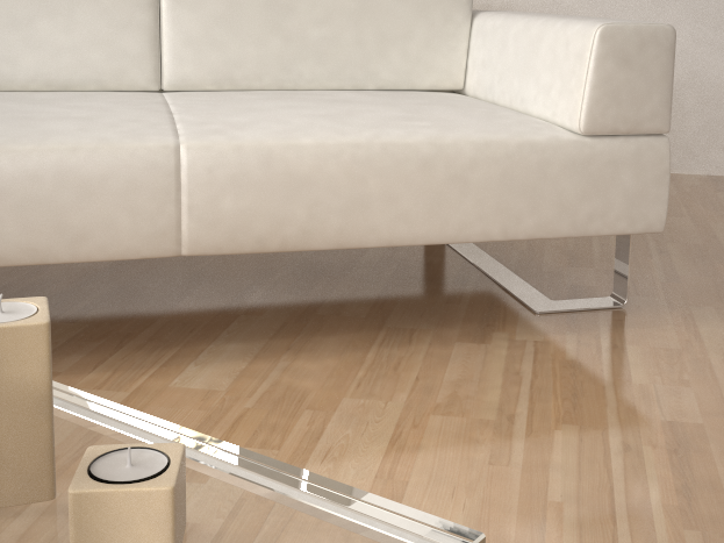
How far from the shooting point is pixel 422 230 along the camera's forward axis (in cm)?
175

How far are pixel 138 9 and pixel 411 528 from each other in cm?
165

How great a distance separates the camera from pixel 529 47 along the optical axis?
199 cm

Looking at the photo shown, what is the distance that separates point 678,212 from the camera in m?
2.93

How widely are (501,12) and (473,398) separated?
103 cm

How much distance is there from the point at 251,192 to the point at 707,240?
1433 millimetres

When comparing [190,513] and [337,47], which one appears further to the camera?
[337,47]

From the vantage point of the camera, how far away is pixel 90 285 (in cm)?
218

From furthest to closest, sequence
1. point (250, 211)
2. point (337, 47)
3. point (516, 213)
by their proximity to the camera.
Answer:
point (337, 47) > point (516, 213) > point (250, 211)

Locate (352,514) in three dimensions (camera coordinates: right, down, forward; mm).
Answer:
(-6, 174, 767)

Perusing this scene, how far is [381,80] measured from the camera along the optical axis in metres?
2.28

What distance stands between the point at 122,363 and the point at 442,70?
1.01 metres

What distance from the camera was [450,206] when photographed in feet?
5.74

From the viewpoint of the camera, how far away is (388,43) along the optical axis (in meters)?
2.27

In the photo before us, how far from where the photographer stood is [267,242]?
1.70m

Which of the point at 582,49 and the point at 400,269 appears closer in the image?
the point at 582,49

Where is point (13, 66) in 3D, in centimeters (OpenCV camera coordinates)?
(-71, -42, 210)

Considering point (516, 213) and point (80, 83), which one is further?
point (80, 83)

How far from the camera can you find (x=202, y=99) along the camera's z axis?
201 centimetres

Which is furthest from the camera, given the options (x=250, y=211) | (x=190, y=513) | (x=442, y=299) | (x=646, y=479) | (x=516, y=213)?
(x=442, y=299)

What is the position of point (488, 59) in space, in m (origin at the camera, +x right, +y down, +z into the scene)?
(0.28, -0.47, 2.20)

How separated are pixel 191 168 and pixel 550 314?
0.79 m

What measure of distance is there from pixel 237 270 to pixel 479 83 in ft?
2.24
